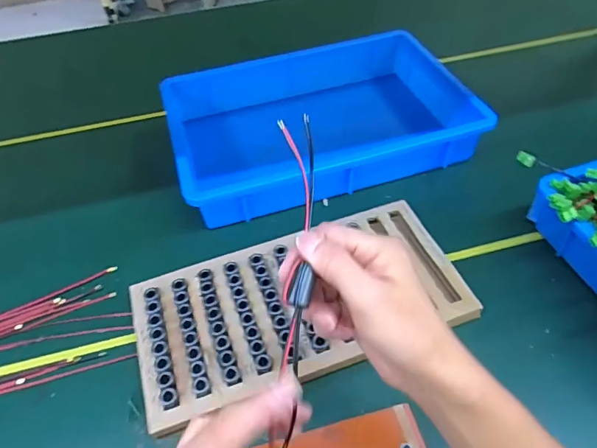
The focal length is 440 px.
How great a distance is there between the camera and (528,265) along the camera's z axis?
505 millimetres

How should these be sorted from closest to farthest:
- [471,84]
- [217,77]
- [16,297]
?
[16,297]
[217,77]
[471,84]

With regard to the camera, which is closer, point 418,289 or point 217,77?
point 418,289

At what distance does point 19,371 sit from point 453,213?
22.74 inches

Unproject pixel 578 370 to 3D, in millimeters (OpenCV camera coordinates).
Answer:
(287, 150, 448)

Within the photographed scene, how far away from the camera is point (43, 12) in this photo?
2043mm

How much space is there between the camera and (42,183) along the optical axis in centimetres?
59.3

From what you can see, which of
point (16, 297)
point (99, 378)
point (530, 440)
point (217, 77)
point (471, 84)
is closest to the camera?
point (530, 440)

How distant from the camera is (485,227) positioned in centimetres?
61.0

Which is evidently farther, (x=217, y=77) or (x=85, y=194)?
(x=217, y=77)

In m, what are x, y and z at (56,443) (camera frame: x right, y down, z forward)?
(-0.235, 0.214, 0.425)

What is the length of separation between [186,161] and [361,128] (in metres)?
0.303

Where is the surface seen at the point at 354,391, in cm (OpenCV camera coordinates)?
(5.6, 16.6, 43.4)

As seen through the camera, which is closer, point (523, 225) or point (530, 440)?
point (530, 440)

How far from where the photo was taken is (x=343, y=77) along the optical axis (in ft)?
2.473

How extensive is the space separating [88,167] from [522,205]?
602 mm

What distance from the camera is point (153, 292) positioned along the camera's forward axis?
49.3 cm

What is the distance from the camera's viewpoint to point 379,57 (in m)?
0.744

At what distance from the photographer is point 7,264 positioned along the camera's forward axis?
0.571 meters

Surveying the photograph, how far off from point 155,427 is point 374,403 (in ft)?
0.685

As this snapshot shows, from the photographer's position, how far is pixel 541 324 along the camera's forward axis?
472mm

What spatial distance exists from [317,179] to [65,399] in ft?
1.256

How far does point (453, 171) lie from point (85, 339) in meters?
0.529
